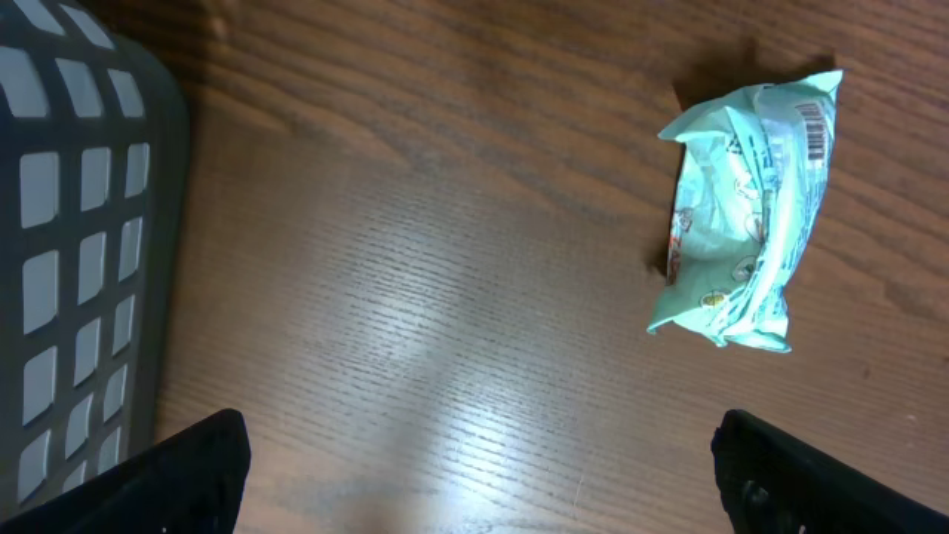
**Question:** Measure how far the teal snack packet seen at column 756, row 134 is from the gripper's fingertips. Answer in mm. No need to be exact. Digits only.
**Answer:** 162

**Question:** Please give the horizontal and the vertical move that line up the jaws with the barcode. Answer in mm. No need to be exact.
**Answer:** right by 133, then up by 45

**Question:** How far is it, along the gripper's heading, from the fingertips to the barcode, in mm? No need to be exact. Digits only.
**Answer:** 128

